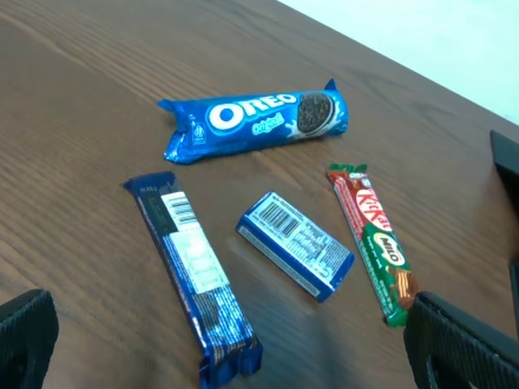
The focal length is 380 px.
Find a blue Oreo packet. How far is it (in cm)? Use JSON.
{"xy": [234, 124], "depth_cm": 29.9}
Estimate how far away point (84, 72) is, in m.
0.341
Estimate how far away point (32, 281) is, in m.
0.213
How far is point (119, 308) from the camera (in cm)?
21.7
